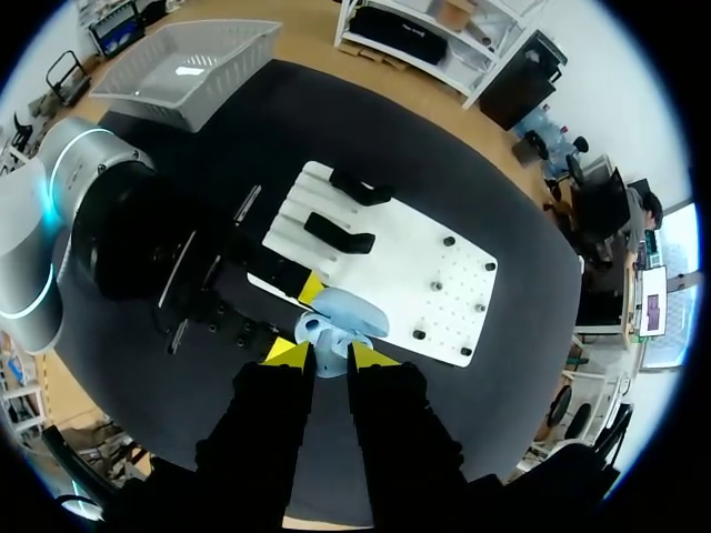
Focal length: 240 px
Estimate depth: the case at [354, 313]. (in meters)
0.128 meters.
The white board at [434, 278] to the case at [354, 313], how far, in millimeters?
176 millimeters.
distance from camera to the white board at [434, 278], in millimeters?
268 millimeters.
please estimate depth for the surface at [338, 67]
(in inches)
49.1 inches.
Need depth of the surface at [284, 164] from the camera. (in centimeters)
26.5 centimeters.
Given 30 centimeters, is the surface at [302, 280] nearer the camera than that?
Yes.
